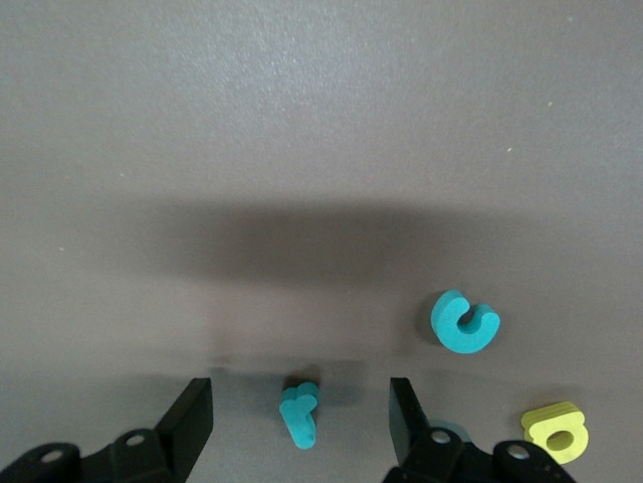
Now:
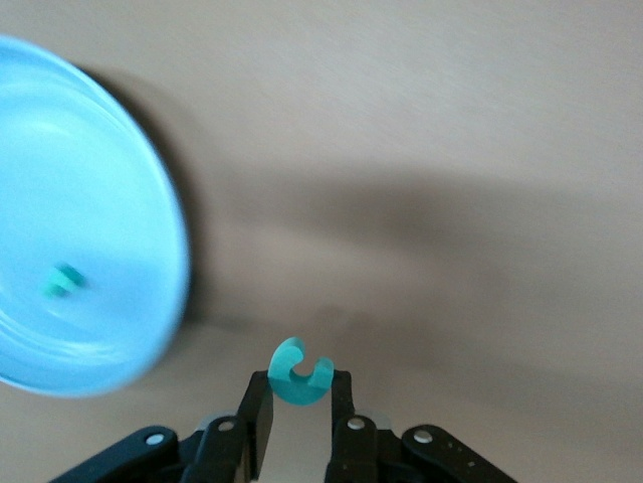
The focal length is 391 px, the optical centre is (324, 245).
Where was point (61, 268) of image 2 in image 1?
out of view
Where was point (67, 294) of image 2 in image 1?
out of view
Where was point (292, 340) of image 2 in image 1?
moved
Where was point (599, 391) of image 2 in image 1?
[355, 38]
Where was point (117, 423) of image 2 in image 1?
out of view
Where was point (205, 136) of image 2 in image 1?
out of view
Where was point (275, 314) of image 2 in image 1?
out of view
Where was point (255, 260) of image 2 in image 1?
out of view
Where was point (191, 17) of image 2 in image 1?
out of view
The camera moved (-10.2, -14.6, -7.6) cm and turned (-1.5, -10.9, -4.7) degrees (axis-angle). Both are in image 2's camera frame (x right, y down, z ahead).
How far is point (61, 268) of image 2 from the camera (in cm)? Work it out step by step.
Match in image 1: out of view, so can't triangulate
Depth: about 23.2 cm
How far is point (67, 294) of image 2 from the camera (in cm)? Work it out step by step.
Match in image 1: out of view, so can't triangulate
Depth: about 23.7 cm
